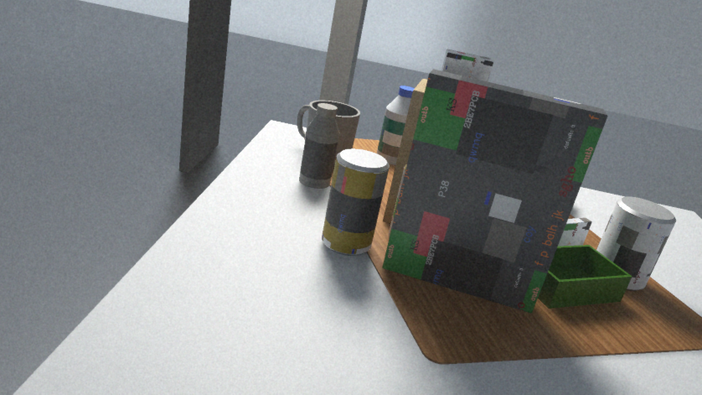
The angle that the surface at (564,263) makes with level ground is 90°.
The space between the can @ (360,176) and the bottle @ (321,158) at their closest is 134 mm.
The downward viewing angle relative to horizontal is 24°.
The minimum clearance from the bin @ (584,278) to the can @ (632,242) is 8 mm.
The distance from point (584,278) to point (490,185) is 247 mm.
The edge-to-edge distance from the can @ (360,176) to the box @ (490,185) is 23 mm.
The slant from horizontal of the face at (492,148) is 90°.
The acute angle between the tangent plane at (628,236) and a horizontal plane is 90°.
